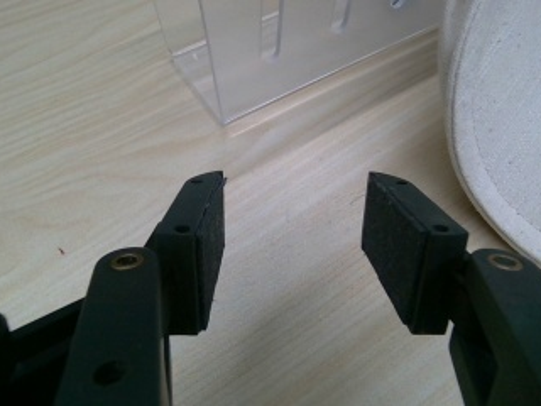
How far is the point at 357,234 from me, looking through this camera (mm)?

approximately 150 millimetres

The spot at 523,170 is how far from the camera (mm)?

approximately 155 millimetres

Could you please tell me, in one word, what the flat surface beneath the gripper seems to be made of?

Wood

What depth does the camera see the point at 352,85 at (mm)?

approximately 196 millimetres

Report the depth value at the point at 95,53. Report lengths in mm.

approximately 213 millimetres

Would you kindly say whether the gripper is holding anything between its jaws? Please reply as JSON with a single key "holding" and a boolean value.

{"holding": false}

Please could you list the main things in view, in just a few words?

Black gripper jaws, clear slotted object, pale fabric item, light tabletop

